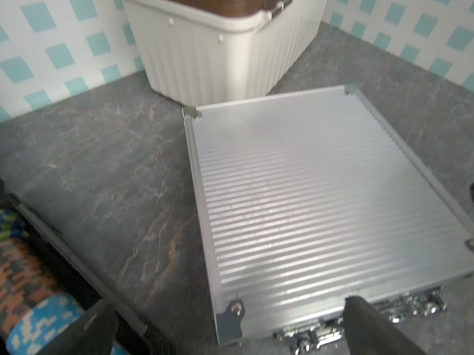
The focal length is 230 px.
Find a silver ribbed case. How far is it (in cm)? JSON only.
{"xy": [328, 215], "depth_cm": 18.5}
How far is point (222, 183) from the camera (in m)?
0.201
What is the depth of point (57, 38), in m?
0.344
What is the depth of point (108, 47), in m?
0.393
